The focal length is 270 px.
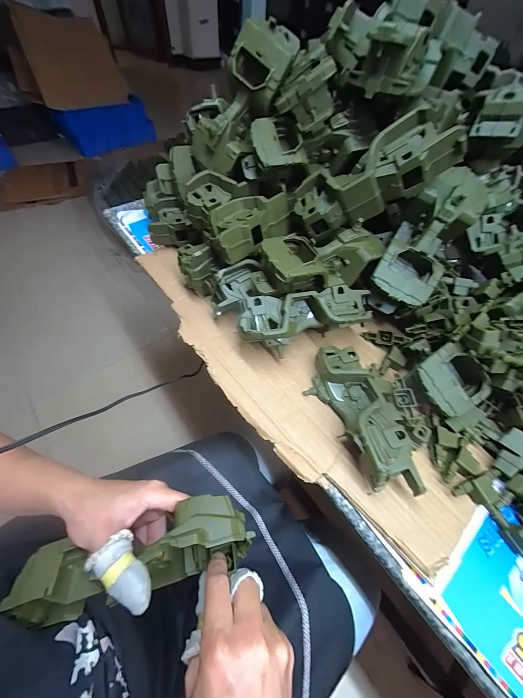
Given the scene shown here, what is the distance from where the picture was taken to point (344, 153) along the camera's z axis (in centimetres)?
35.6

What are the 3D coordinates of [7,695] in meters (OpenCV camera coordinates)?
(-0.141, 0.193, 0.149)

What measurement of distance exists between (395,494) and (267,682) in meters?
0.20

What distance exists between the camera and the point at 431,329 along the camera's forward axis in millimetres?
361

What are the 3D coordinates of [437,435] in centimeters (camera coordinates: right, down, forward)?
(20.4, 10.0, 31.0)

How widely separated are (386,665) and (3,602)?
102.3 cm

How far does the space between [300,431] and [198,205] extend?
1.100ft

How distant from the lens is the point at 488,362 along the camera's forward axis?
0.29m

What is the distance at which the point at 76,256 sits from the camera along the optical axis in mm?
1660

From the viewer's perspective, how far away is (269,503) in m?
0.41

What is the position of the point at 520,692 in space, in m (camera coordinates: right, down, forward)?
(0.211, 0.279, 0.219)

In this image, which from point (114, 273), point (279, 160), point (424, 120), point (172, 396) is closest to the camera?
point (424, 120)

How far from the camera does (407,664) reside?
0.72 metres

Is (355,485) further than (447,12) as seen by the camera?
No

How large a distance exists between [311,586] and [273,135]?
572 millimetres

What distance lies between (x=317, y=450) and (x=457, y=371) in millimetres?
200

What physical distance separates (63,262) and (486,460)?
209.3 cm

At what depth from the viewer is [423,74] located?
0.994 feet

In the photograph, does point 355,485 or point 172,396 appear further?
point 172,396

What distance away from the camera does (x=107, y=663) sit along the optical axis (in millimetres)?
240

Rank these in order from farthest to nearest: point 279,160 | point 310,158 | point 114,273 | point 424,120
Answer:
point 114,273 > point 310,158 > point 279,160 > point 424,120

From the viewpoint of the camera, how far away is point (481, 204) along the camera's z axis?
316 millimetres

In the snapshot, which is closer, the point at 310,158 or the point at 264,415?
the point at 264,415
